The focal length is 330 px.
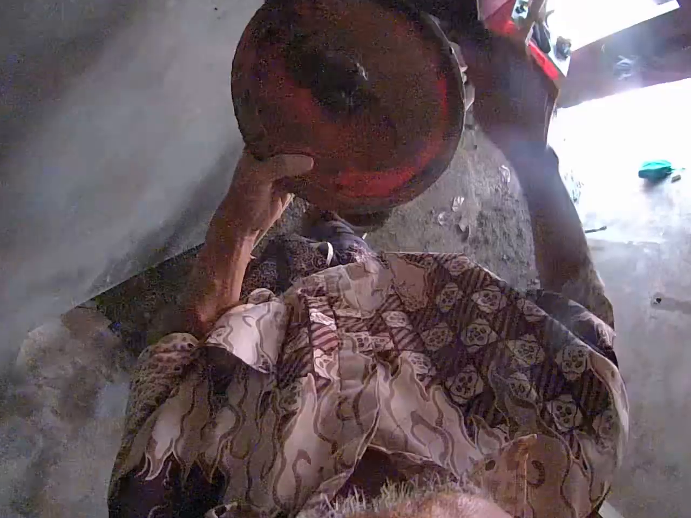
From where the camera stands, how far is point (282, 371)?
24.0 cm

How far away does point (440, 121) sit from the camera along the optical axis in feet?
1.349

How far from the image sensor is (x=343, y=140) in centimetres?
37.4

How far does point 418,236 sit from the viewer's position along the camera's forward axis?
2.779 m

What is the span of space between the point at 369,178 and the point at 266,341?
228mm

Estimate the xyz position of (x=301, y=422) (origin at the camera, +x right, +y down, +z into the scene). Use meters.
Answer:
(-0.026, 0.105, 0.195)

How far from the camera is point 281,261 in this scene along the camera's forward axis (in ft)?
1.896

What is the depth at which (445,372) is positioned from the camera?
254 millimetres

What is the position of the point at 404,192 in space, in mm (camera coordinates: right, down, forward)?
(77, -85, 420)

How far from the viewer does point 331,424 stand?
0.672 feet

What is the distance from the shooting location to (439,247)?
2738mm

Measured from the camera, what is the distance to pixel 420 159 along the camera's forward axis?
0.414 m

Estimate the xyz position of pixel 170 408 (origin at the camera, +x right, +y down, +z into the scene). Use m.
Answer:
(-0.135, 0.121, 0.219)

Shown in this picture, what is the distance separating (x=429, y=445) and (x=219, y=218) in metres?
0.305
